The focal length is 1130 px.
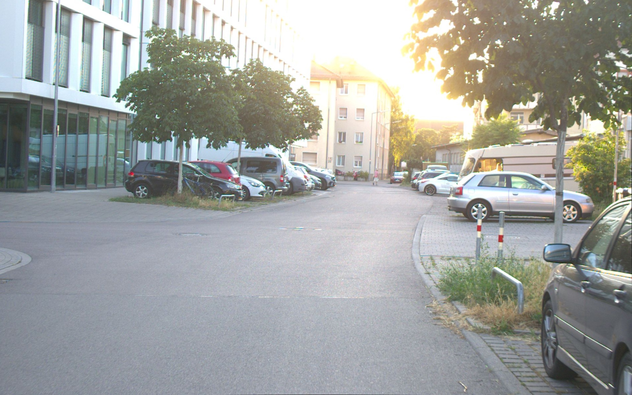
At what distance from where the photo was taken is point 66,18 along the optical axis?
4036 centimetres

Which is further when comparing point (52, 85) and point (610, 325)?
point (52, 85)

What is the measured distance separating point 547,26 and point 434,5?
73.4 inches

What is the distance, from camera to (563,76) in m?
11.1

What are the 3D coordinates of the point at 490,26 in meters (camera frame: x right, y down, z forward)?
(1.74, -1.63, 11.08)

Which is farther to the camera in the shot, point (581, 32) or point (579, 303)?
point (581, 32)

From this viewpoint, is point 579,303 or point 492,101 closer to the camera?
point 579,303

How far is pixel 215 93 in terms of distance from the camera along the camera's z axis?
37.9 metres

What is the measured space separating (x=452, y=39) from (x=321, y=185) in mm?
48826

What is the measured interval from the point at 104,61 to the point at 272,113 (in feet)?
23.3

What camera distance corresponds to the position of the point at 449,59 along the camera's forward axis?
11511 mm

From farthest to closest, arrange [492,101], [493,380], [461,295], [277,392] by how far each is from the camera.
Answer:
[461,295] > [492,101] > [493,380] > [277,392]

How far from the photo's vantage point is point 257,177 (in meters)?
45.4

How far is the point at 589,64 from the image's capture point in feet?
36.6

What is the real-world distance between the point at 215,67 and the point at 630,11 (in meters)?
27.1

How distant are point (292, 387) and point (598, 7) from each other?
196 inches

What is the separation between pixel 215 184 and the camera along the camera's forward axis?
38241 millimetres

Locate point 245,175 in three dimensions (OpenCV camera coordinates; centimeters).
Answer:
(-261, -69, 4299)

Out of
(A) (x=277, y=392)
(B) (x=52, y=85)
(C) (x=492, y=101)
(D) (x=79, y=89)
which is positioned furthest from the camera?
(D) (x=79, y=89)

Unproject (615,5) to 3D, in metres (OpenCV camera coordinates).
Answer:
(2.81, -1.74, 10.54)

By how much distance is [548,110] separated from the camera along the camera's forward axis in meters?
12.2

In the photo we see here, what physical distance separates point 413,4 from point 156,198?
27.8 meters

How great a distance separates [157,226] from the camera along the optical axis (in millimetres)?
27570
